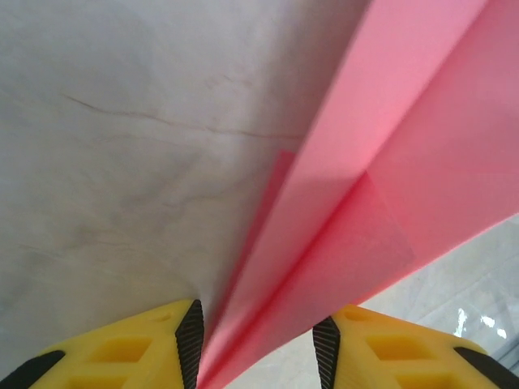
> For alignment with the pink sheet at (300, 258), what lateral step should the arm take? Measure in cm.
right: 1.4 cm
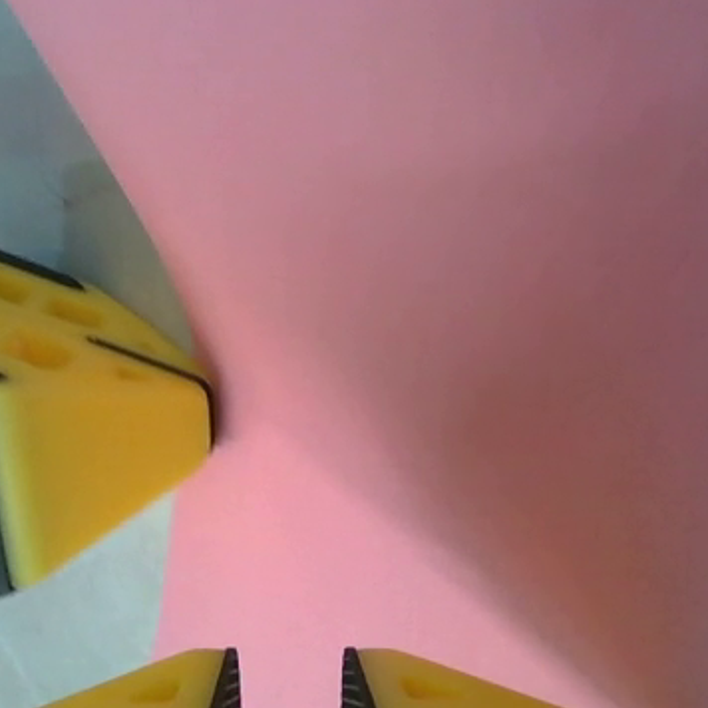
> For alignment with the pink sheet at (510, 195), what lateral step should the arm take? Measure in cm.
right: 2.5 cm
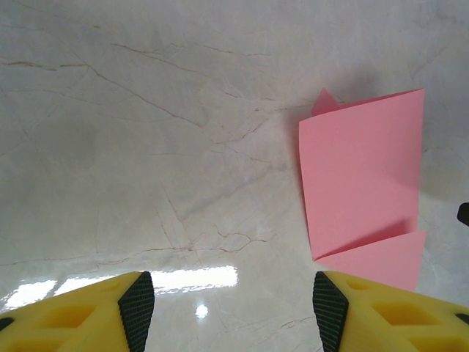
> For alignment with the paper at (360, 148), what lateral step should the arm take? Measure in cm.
right: 9.0 cm
